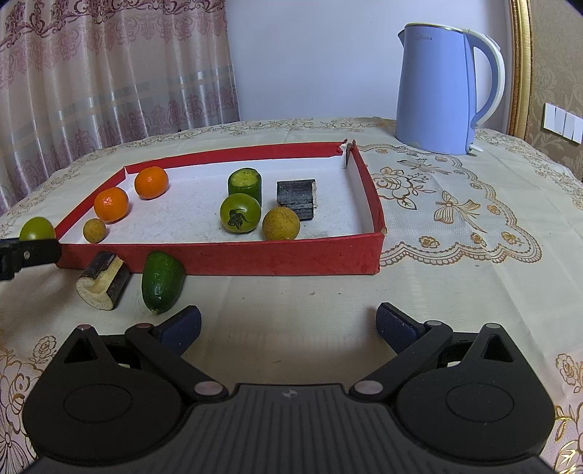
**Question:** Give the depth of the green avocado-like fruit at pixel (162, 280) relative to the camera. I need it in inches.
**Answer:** Close to 6.3 inches.

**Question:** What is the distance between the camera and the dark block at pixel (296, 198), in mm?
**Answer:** Its depth is about 220 millimetres.

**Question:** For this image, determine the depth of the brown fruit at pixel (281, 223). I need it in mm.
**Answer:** Roughly 203 millimetres.

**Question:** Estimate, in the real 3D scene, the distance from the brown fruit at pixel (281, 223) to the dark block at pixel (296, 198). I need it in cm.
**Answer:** roughly 3.0 centimetres

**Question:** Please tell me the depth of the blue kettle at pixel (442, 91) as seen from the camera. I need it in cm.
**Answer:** Maybe 34.0 centimetres.

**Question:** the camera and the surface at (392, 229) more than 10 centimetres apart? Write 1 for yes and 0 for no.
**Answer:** 1

